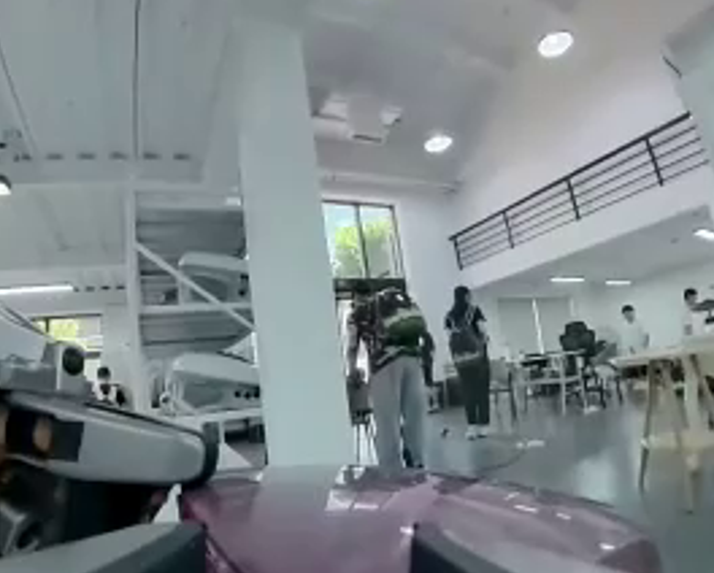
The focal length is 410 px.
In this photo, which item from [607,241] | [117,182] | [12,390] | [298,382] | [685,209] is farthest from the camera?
[607,241]

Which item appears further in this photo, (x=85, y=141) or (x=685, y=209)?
(x=685, y=209)

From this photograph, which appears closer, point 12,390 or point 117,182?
point 12,390

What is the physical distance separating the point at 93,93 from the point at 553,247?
6.93 metres

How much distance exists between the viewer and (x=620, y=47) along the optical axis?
5.82 m

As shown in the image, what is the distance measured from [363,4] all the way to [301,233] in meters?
5.43

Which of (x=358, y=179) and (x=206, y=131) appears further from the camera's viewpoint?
(x=358, y=179)

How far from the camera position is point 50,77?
1822mm

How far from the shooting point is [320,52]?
5976mm

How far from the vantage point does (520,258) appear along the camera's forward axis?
733.4 cm

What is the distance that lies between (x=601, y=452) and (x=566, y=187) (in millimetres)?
5224

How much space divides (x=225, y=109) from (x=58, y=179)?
4.941 feet

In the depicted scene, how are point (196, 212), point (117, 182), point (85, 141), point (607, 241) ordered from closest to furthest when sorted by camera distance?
1. point (196, 212)
2. point (85, 141)
3. point (117, 182)
4. point (607, 241)

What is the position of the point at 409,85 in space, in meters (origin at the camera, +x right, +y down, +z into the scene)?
(0.990, -3.647, 7.135)

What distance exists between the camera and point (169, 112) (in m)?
2.45

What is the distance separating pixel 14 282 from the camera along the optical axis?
3.93 metres

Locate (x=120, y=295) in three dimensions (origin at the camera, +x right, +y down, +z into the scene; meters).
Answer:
(-3.693, 0.094, 5.780)

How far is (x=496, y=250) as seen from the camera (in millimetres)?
7778

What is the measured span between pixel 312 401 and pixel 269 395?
160 millimetres

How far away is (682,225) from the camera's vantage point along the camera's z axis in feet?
18.08

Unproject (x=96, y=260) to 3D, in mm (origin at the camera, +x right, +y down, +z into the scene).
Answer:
(-3048, -357, 4255)

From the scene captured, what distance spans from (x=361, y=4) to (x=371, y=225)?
4.13 metres

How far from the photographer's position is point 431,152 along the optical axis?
27.500 ft
